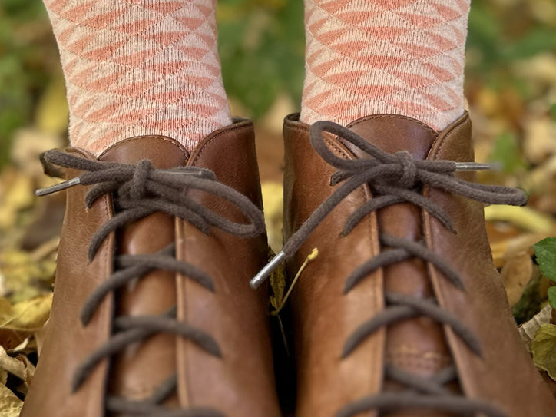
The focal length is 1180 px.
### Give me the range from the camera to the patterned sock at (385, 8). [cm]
About 73.3 cm.

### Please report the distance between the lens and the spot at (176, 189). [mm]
About 686 mm.

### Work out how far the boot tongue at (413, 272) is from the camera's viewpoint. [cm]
About 65.6 cm.

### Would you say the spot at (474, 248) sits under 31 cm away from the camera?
No.

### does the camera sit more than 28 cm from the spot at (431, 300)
Yes.

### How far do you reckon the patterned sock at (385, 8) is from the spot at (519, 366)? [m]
About 0.231 m.

